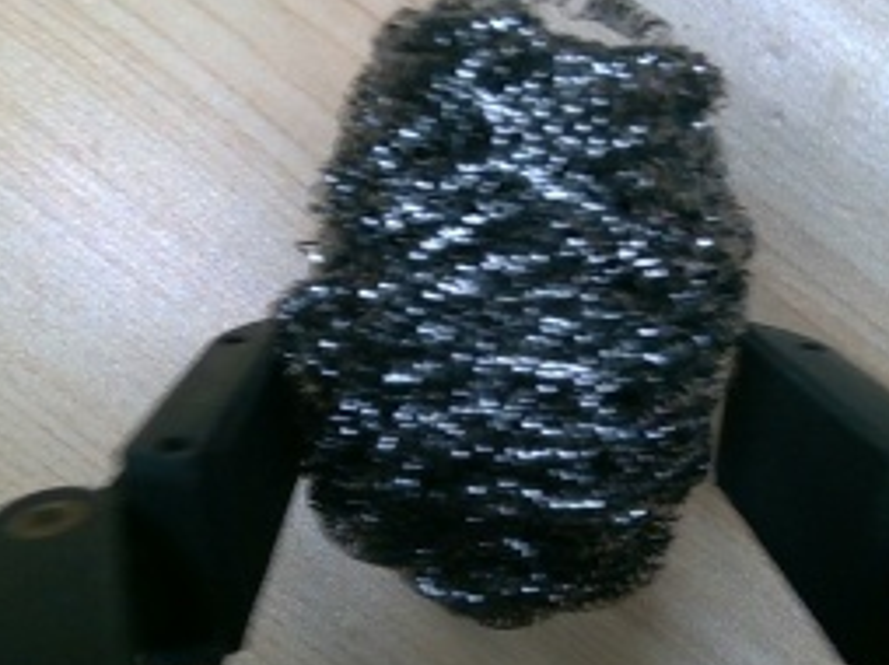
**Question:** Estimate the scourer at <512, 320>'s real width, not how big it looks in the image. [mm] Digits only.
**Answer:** 37

